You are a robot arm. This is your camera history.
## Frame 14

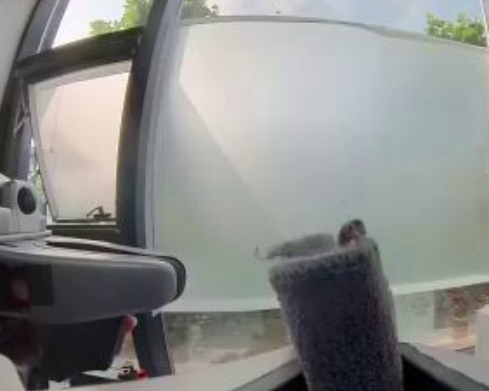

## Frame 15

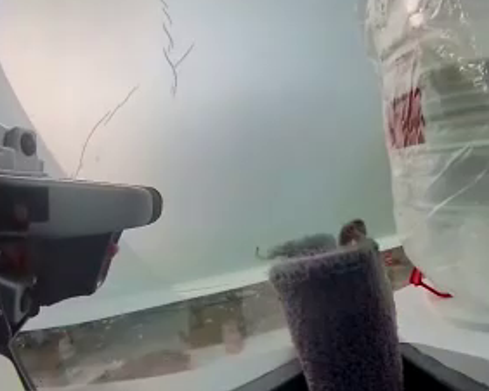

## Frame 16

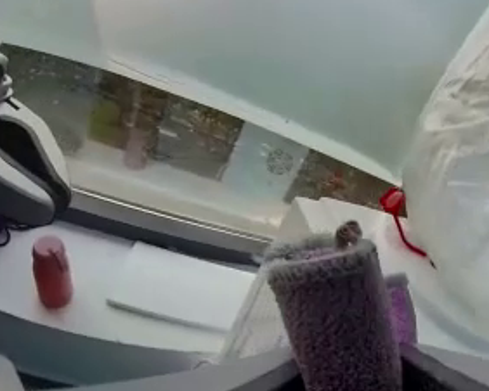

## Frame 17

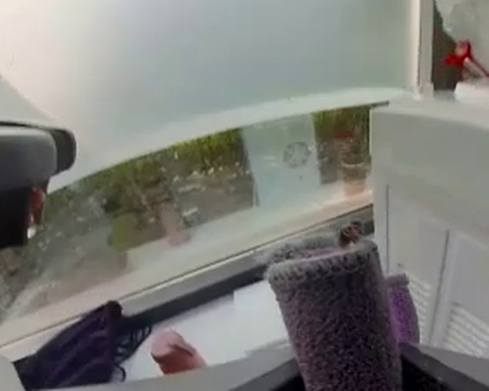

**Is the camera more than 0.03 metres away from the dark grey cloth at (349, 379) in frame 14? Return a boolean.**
true

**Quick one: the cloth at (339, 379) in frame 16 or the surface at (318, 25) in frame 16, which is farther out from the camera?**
The surface at (318, 25) in frame 16 sits farther back.

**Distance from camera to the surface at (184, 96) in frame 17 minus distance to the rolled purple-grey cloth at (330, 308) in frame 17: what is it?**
By about 0.535 metres.

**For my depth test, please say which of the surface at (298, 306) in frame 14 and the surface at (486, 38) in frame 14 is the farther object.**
It would be the surface at (486, 38) in frame 14.

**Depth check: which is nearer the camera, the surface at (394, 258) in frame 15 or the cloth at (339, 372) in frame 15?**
The cloth at (339, 372) in frame 15 is closer to the camera.

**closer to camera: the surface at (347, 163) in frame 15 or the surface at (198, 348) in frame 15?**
Pretty sure it's the surface at (347, 163) in frame 15.

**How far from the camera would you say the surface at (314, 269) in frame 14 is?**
It's about 0.061 metres away.

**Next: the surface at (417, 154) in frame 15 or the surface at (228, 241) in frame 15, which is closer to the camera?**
The closer one is the surface at (417, 154) in frame 15.

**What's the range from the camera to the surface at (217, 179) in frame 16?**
It's about 0.898 metres away.

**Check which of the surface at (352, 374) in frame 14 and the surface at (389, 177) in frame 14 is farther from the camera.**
the surface at (389, 177) in frame 14

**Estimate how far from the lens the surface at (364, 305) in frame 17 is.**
Around 0.059 metres.

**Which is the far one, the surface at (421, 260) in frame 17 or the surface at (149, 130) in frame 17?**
Looks like the surface at (149, 130) in frame 17.

